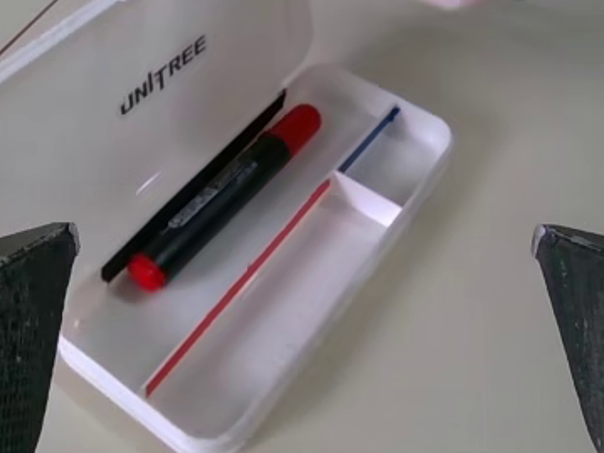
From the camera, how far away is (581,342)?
0.307 ft

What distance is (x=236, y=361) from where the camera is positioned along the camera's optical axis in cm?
26.0

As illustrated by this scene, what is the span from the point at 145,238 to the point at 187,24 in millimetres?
89

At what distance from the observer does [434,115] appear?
12.82 inches

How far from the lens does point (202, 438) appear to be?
9.47 inches

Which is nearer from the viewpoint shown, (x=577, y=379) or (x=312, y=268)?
(x=577, y=379)

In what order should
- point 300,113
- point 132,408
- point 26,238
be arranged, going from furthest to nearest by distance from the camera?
point 300,113 > point 132,408 > point 26,238

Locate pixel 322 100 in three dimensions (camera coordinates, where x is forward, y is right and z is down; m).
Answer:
(0.348, 0.010, -0.066)

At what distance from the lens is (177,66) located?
10.57 inches

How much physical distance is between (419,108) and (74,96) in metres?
0.170

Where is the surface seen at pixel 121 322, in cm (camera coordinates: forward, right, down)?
(25.9, -7.1, 3.8)

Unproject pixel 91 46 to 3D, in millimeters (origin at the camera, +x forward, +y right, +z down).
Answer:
(225, -74, -63)

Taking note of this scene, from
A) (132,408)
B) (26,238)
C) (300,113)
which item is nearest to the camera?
(26,238)

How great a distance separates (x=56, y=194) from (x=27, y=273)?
16.7 cm

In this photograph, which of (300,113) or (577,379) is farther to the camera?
(300,113)

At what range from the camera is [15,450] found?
0.247 ft

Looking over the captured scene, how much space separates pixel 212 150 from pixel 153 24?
0.074m

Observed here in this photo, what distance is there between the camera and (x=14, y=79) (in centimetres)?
20.2

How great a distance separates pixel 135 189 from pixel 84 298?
0.049 metres

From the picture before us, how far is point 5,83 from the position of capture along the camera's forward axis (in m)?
0.200

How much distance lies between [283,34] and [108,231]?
0.132 m

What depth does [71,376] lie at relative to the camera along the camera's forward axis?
0.250 meters

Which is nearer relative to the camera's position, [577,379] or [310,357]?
[577,379]
